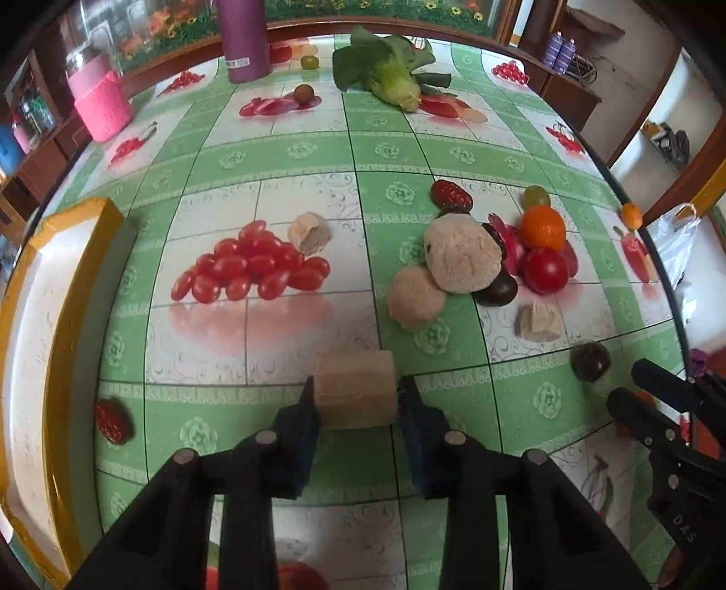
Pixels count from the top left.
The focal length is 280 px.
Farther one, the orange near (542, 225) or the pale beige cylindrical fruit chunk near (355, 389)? The orange.
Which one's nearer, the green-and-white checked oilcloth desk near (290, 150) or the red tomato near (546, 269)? The red tomato.
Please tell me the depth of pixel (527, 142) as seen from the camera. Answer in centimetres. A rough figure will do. Approx. 23 centimetres.
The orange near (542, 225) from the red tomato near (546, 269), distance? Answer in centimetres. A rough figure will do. Approx. 3 centimetres.
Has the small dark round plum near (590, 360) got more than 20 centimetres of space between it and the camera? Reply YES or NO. NO.
